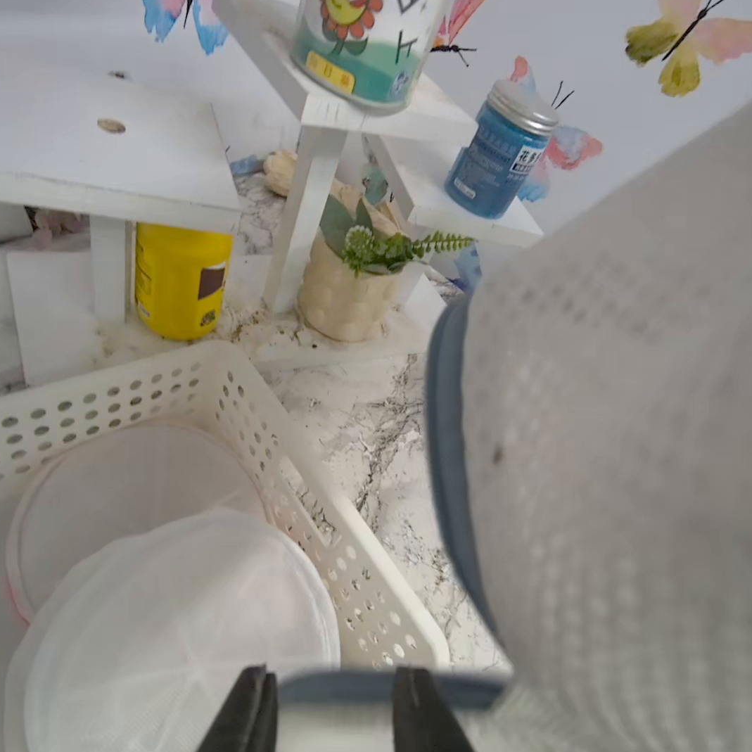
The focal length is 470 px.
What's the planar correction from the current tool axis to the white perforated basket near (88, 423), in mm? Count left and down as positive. (157, 51)
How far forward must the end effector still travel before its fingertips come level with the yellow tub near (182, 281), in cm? 30.9
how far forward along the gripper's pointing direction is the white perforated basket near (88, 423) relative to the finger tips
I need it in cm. 20.9
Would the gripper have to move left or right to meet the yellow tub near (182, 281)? left
